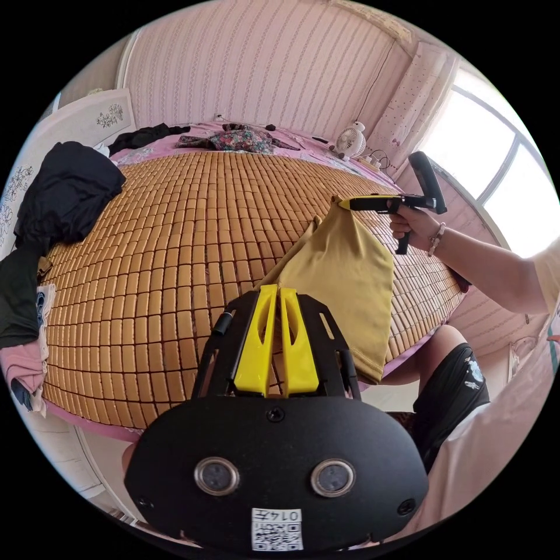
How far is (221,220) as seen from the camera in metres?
0.324

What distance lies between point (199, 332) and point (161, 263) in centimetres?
14.3

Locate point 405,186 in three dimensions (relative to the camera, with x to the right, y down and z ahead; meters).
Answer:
(1.382, -1.123, 1.326)

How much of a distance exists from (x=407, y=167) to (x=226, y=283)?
86.58 inches

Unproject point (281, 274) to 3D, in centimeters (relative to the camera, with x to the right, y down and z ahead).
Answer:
(-0.2, -2.0, 27.8)

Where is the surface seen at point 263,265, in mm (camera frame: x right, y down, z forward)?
(-34, -38, 293)

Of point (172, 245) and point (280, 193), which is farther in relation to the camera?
point (280, 193)

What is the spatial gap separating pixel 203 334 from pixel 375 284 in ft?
1.110

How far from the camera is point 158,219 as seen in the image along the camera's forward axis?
28.7 centimetres

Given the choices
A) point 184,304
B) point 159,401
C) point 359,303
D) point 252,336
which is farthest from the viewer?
point 359,303

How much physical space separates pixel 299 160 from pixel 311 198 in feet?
1.274

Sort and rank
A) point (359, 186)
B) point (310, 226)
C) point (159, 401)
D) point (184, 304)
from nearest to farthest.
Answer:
point (159, 401), point (184, 304), point (310, 226), point (359, 186)

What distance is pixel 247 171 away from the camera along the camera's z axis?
479mm

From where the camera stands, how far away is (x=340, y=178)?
26.22 inches

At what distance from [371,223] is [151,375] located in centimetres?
67.5

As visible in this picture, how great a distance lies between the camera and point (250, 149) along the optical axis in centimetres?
58.9

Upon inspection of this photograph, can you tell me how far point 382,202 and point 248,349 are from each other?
32.5cm

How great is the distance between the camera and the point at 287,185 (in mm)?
482

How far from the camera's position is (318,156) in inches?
31.40

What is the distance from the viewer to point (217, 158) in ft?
1.650

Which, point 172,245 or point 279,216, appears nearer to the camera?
point 172,245

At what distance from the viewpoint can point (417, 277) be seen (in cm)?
42.4
